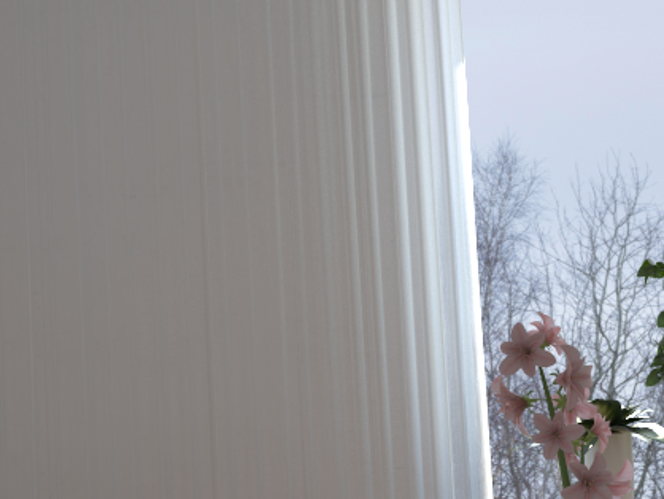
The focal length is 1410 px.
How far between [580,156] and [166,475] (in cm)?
125

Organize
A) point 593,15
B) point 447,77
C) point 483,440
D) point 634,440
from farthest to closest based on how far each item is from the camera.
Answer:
point 593,15, point 634,440, point 447,77, point 483,440

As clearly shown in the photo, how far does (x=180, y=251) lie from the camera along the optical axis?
2841mm

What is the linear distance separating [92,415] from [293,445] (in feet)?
1.30

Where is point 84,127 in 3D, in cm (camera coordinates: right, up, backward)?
(-49, 24, -284)

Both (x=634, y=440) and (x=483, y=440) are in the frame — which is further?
(x=634, y=440)

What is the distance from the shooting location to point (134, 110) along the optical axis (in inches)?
113

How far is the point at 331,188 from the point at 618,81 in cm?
87

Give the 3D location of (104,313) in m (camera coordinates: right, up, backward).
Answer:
(-0.45, -0.13, -2.79)

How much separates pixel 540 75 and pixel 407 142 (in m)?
0.58

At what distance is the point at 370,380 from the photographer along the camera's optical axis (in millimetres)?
2794

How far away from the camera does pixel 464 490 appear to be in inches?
109

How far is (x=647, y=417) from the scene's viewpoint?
3.19 meters

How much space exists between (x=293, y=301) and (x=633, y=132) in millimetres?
1006

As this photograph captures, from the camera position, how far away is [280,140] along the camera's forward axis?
288 cm

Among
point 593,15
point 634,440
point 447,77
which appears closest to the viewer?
point 447,77

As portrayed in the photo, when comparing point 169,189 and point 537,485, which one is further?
point 537,485

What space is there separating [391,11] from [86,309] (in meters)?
0.88

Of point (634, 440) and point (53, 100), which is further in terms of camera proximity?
point (634, 440)

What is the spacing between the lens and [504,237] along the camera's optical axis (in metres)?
3.25

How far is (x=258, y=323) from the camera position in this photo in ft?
9.17

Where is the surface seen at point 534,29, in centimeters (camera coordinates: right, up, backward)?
(47, 51, -336)

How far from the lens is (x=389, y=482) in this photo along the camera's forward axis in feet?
9.09
